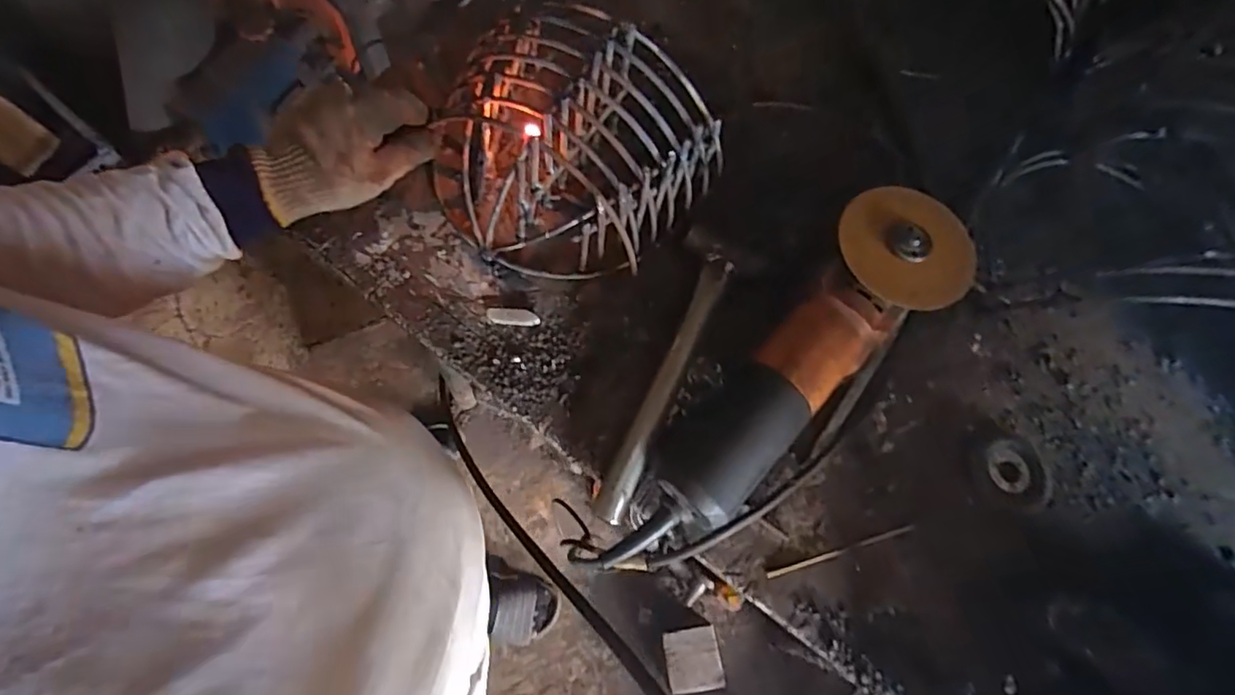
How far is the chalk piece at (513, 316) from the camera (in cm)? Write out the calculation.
Edge pixels: (485, 315), (541, 319)
True size ≈ 4.4 cm
Apparent size = √((541 - 485)² + (319 - 315)²) = 56 px
Focal length ≈ 580 px
Distance = focal length · true size / apparent size = 580 · 4.4 / 56 = 45.6 cm
